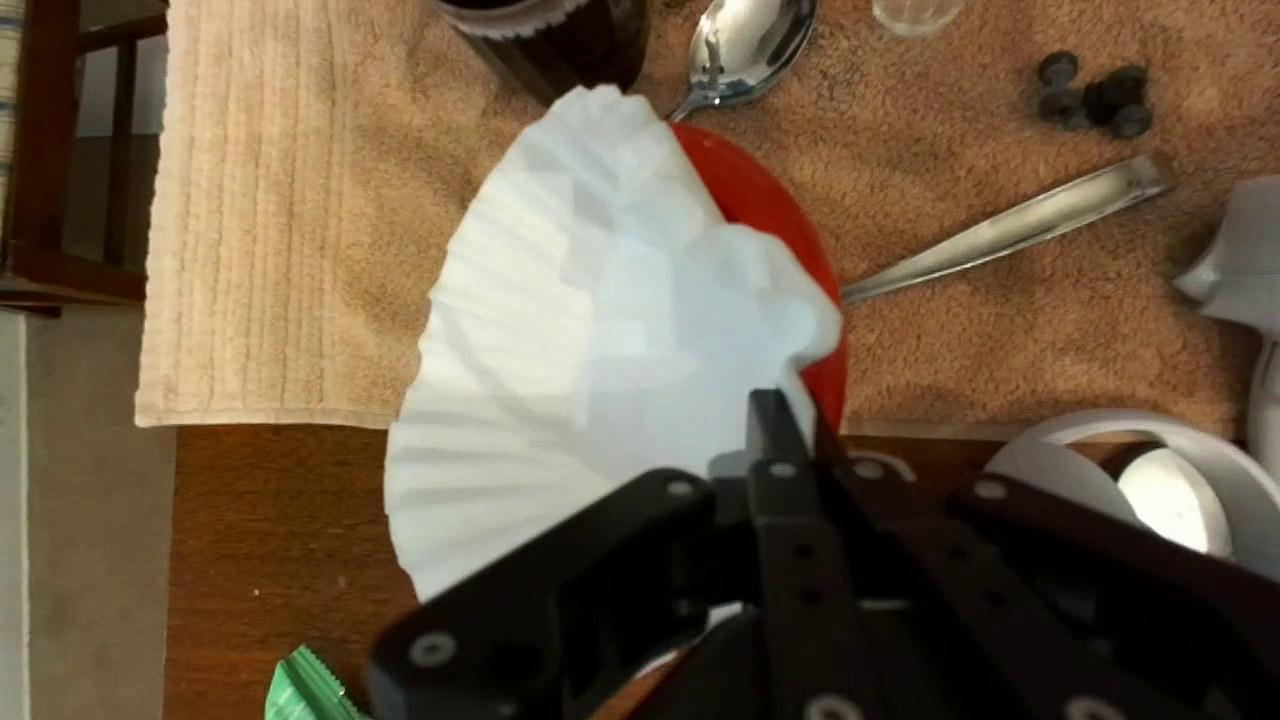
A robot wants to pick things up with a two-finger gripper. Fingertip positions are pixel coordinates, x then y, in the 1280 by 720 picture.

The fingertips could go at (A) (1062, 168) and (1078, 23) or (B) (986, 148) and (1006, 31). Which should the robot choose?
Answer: A

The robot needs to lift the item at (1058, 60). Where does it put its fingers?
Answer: [[964, 83], [1219, 139]]

